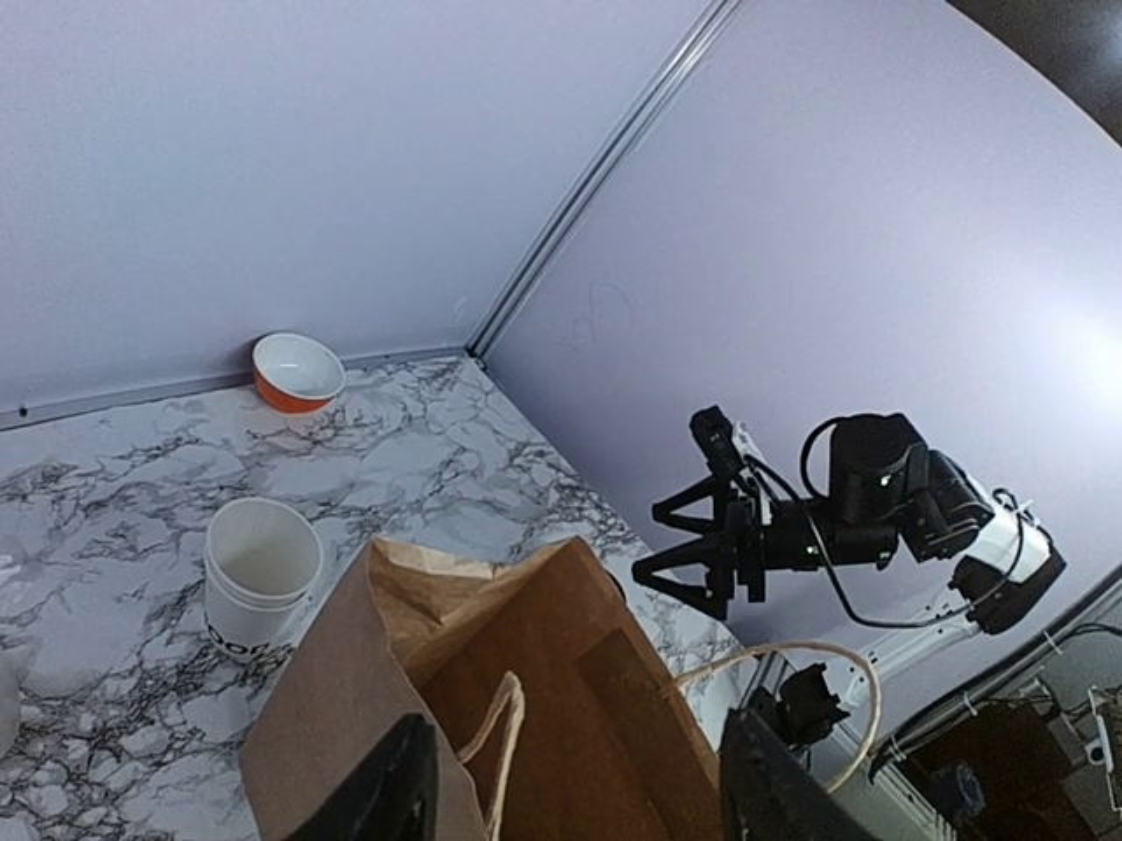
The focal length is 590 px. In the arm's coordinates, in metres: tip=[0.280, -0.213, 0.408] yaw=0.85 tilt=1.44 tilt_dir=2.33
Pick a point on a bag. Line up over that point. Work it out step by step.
Bag: pixel (614, 761)
Spot straight below the gripper: below the image
Gap right in the image ≈ 0.119 m
Gap up in the image ≈ 0.081 m
Image right, in the arm's axes = (cos(yaw), sin(yaw)) = (cos(0.85), sin(0.85)) = (0.660, 0.751)
Image up, in the arm's axes = (-sin(yaw), cos(yaw)) = (-0.751, 0.660)
Move = gap right * image right + gap up * image up = 0.119 * (0.660, 0.751) + 0.081 * (-0.751, 0.660) = (0.018, 0.143) m
Target = tip + move = (0.280, -0.213) + (0.018, 0.143) = (0.298, -0.070) m
Distance to move = sqrt(0.018^2 + 0.143^2) = 0.144 m
Already lined up (within 0.02 m)? 0.144 >= 0.02, so no
